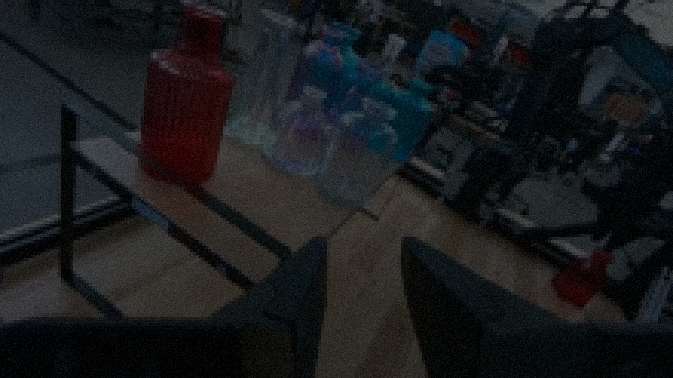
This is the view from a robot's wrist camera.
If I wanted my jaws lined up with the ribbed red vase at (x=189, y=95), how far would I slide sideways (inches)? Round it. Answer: Close to 4 in to the left.
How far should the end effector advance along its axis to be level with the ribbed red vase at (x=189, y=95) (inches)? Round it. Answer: Something like 6 in.
